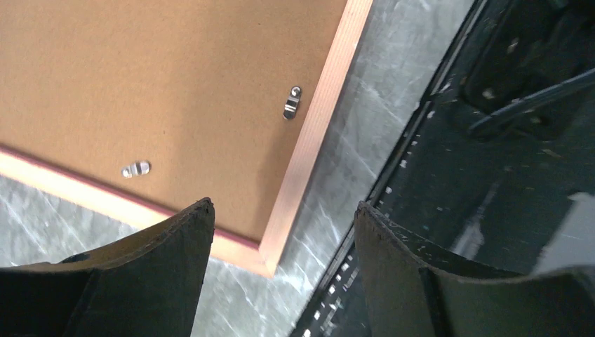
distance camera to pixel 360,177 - 21.3 centimeters
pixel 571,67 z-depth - 19.1 centimeters
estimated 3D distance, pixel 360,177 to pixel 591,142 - 15.1 centimeters
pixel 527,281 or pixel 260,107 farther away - Pixel 260,107
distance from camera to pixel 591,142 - 19.6 centimeters
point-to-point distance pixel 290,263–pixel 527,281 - 19.1 centimeters
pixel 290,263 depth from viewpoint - 22.1 centimeters
